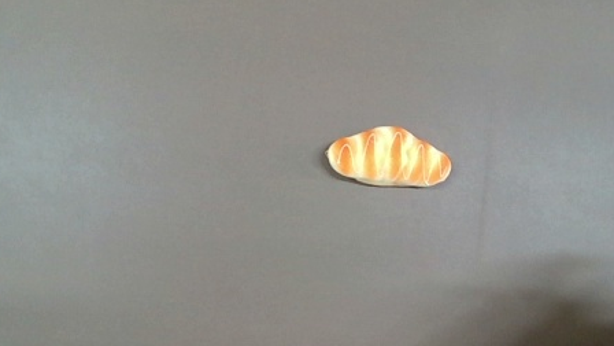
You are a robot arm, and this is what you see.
is the small orange bread roll at [383, 155] thinner than 3.1 cm across
Yes or no?
no
camera to the small orange bread roll at [383, 155] distance pls
55.8 cm
how long is the thing, the small orange bread roll at [383, 155]
12.9 cm
